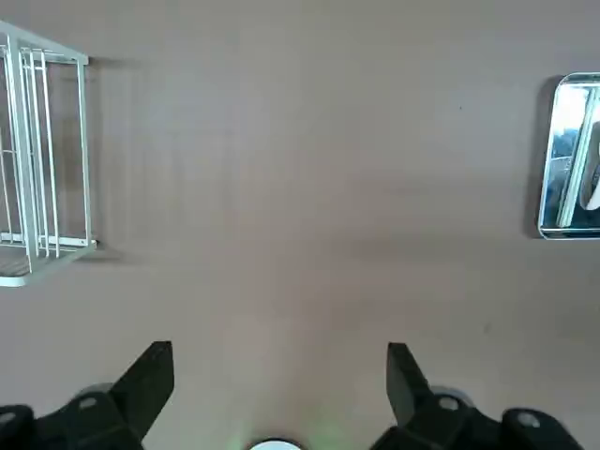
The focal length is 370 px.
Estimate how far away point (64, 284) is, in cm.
65.4
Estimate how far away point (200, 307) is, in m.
0.66
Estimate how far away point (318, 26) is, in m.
0.56
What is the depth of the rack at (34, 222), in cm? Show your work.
Physical span: about 31.6 cm
Opposite edges: (48, 39), (48, 272)
Span in the image = 272 - 39 = 233 px
Depth = focal length * physical span / span in the image = 370 * 31.6 / 233 = 50.2 cm
